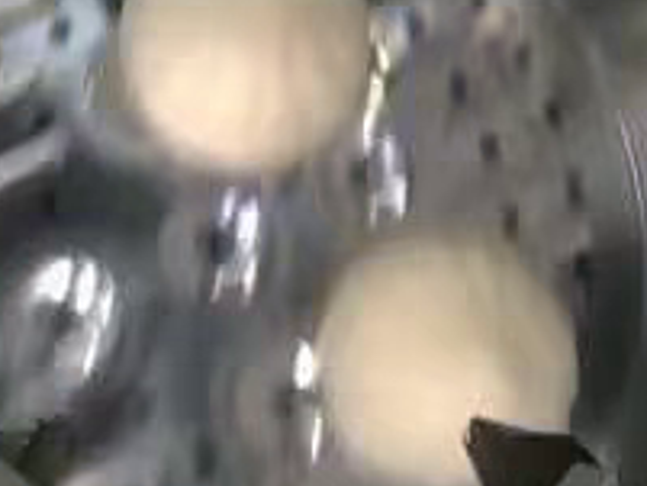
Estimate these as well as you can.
Give me the range from the camera to the surface at (371, 30). I need it in inches. Roughly is fine.

13

quick q: the surface at (371, 333) farther from cam than the surface at (606, 297)? (yes/no)

no

How far away does the surface at (513, 72) sit from the point where this was shot (inches)? Roughly is fine.

14

Depth estimate for the surface at (33, 323), please. I need it in inches. Roughly is fine.

12

Would you say the surface at (494, 20) lies more than 7 inches from where the camera is? (yes/no)

yes

